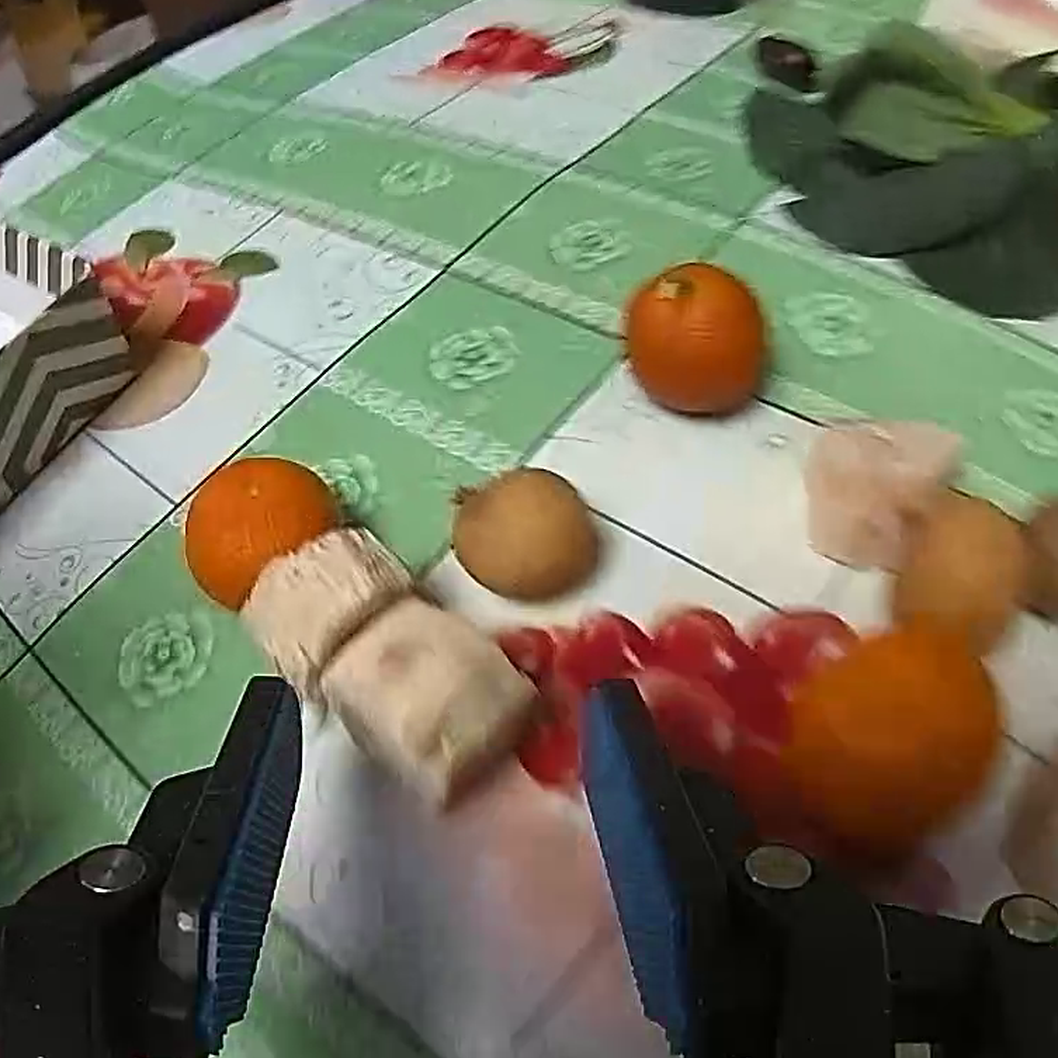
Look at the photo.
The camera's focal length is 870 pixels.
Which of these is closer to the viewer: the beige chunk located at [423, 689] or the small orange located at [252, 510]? The beige chunk.
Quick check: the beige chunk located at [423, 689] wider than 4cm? No.
